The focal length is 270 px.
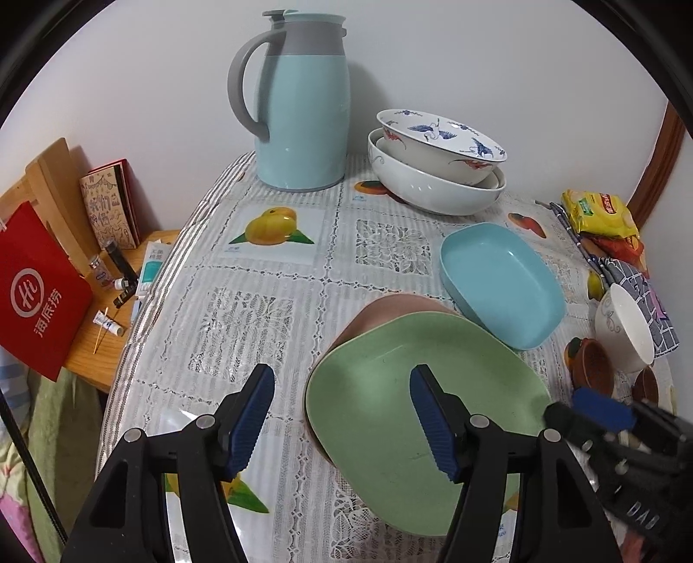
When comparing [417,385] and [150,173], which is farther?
[150,173]

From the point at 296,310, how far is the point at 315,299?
0.74 inches

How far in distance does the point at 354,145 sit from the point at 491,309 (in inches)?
13.34

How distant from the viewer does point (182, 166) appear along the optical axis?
0.40 meters

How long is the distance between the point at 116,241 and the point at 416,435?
2.287ft

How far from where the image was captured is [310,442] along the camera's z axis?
0.16 metres

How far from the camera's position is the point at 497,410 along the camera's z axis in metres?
0.16

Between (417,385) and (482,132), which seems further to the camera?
(482,132)

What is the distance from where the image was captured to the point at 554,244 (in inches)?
12.90

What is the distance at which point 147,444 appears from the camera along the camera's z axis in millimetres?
58

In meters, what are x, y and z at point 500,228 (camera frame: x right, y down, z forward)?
(0.183, -0.084, 0.262)

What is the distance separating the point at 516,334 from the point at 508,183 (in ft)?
1.20

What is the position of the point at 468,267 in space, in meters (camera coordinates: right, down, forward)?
(0.131, -0.035, 0.253)

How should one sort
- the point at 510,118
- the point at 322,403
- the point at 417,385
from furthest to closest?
the point at 510,118 → the point at 322,403 → the point at 417,385

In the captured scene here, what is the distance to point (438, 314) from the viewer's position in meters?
0.18

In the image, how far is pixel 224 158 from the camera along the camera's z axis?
1.316 feet

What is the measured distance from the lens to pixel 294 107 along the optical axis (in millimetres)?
230

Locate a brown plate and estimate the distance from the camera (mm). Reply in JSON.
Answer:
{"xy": [381, 310], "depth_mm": 192}
